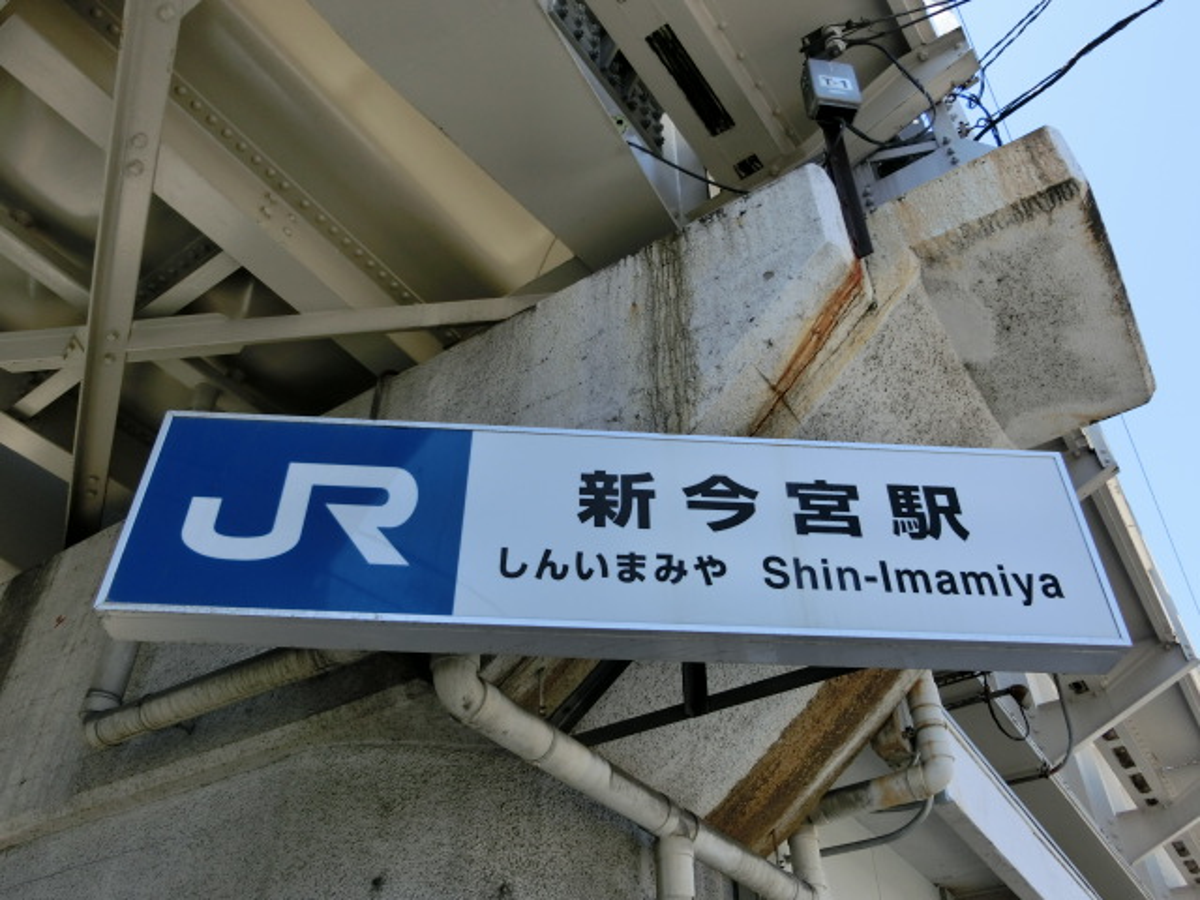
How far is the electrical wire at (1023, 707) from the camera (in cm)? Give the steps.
Opposite edges: (1014, 684), (1014, 741)
Real size ≈ 32.8 cm
Size in pixels = 741 - 684 = 57 px
Focal length ≈ 1000 px
Depth = focal length · real size / size in pixels = 1000 · 32.8 / 57 = 575.4 cm
